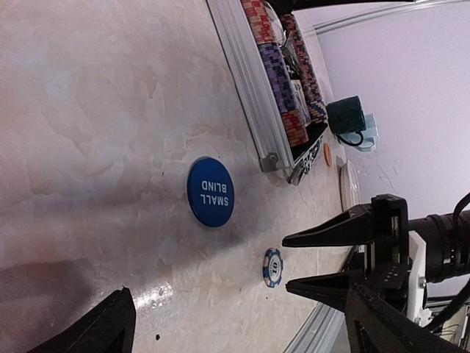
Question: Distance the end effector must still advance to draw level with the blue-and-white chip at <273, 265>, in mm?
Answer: 119 mm

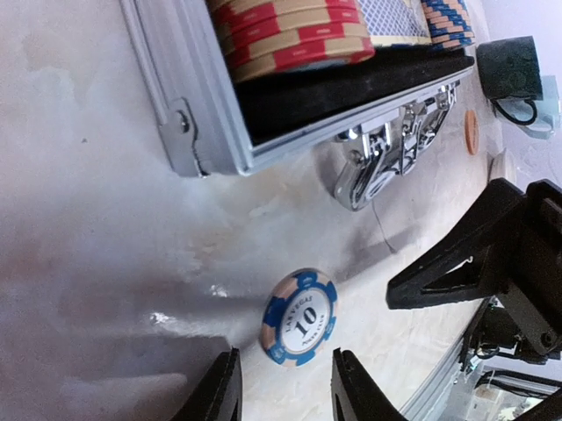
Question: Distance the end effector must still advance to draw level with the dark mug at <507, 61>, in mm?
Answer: 276 mm

